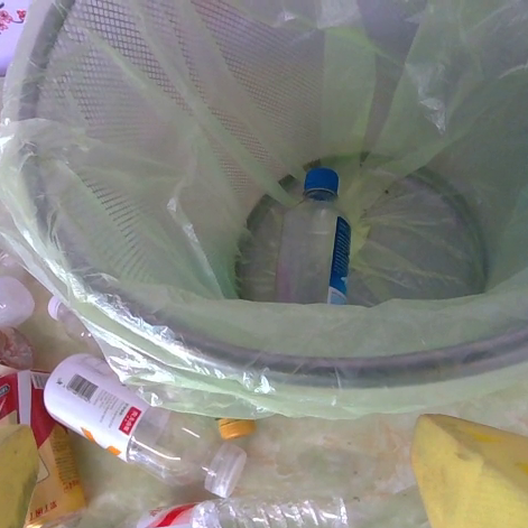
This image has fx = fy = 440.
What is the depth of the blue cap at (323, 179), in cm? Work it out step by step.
Real size ≈ 3.1 cm
Opposite edges: (305, 178), (339, 181)
Size in the image = √((339 − 305)² + (181 − 178)²) = 34 px
Distance = focal length × real size / size in the image = 440 × 3.1 / 34 = 40.1 cm
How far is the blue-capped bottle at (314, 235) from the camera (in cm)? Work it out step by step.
Real size ≈ 6.2 cm
Opposite edges: (282, 233), (349, 238)
Size in the image = √((349 − 282)² + (238 − 233)²) = 67 px
Distance = focal length × real size / size in the image = 440 × 6.2 / 67 = 40.7 cm
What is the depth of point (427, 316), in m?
0.119
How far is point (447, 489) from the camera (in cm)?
8.0
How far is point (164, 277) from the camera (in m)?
0.247
